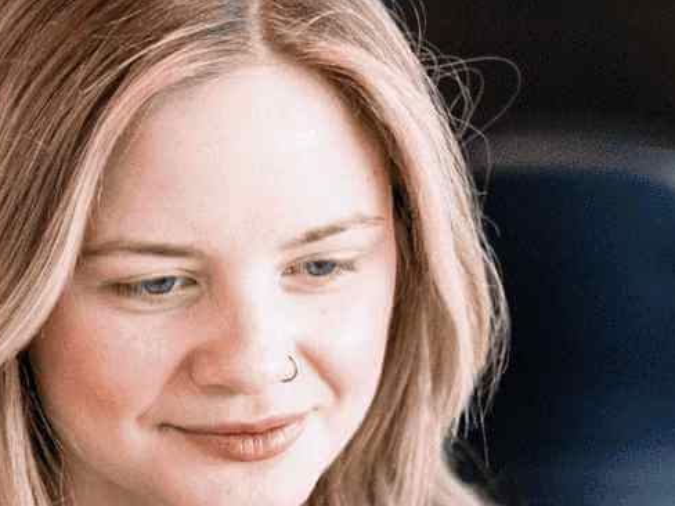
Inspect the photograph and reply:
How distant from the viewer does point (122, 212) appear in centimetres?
92

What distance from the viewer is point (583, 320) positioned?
226 cm

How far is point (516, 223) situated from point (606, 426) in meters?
0.24

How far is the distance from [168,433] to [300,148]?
129 millimetres

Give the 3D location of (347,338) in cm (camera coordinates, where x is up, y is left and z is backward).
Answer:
(-4, 0, -94)

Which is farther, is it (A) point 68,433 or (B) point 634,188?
(B) point 634,188

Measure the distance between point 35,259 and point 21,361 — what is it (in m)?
0.09

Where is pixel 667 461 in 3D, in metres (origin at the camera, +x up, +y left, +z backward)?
(-0.21, -0.34, -2.30)

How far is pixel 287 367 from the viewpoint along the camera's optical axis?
908mm

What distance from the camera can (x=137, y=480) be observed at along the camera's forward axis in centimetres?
94

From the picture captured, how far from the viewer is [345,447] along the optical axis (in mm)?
1028

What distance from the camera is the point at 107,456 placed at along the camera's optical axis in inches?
37.0

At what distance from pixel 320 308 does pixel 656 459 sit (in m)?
1.42

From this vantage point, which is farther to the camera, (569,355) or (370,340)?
(569,355)

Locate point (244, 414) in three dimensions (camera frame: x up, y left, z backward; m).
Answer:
(-0.07, 0.04, -0.91)

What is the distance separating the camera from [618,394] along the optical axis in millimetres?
2285

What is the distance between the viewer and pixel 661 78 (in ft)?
9.81

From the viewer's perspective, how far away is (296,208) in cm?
92

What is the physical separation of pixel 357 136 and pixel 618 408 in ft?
4.52

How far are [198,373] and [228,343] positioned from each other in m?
0.02

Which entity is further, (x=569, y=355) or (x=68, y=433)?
(x=569, y=355)
